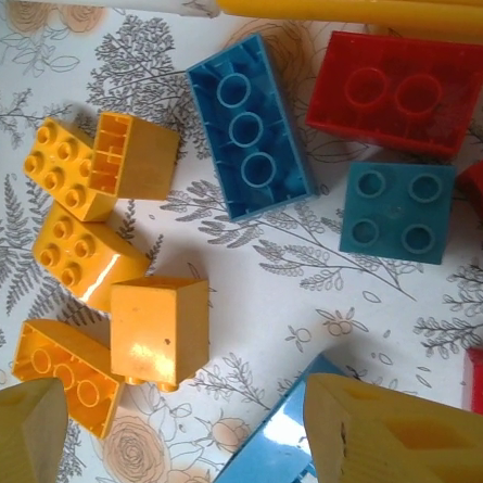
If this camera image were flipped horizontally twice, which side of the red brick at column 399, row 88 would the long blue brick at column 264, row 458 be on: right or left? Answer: left
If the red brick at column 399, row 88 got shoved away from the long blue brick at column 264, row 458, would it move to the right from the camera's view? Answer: yes
